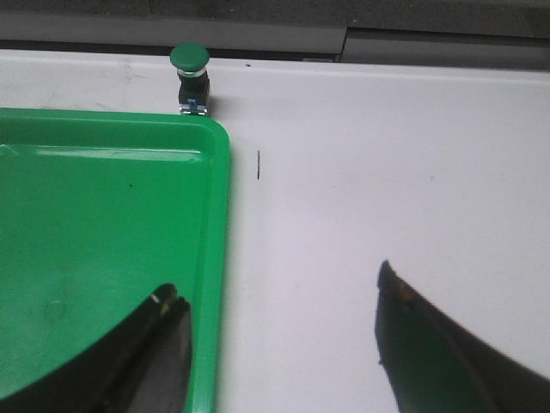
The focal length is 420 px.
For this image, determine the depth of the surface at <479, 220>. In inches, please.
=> The depth is 16.5 inches.
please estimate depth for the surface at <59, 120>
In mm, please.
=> About 414 millimeters.
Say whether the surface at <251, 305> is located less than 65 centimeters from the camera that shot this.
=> Yes
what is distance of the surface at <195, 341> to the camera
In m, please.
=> Close to 0.315 meters.
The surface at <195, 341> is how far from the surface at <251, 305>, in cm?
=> Roughly 5.8 centimeters in a straight line.
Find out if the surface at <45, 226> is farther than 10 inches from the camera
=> Yes
